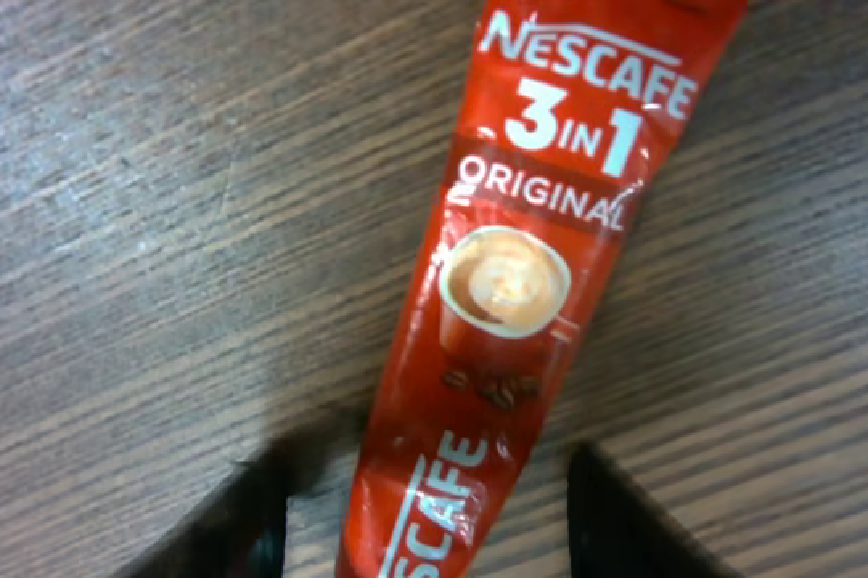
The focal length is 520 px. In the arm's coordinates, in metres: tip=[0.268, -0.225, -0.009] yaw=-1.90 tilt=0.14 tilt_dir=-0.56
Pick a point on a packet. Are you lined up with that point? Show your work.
Packet: at (590, 66)
Spot straight below the gripper: (435, 474)
Offset right in the picture ≈ 0.020 m
Offset up in the picture ≈ 0.069 m
Picture right, in the arm's axes = (cos(yaw), sin(yaw)) = (cos(-1.90), sin(-1.90)) = (-0.323, -0.946)
Picture up, in the arm's axes = (-sin(yaw), cos(yaw)) = (0.946, -0.323)
Move = offset right × picture right + offset up × picture up = 0.020 × (-0.323, -0.946) + 0.069 × (0.946, -0.323) = (0.059, -0.041) m
Target = tip + move = (0.268, -0.225) + (0.059, -0.041) = (0.327, -0.266) m
Length of the move = √(0.059² + (-0.041)²) = 0.072 m
Lined up (within 0.02 m)? 0.072 ≥ 0.02, so no
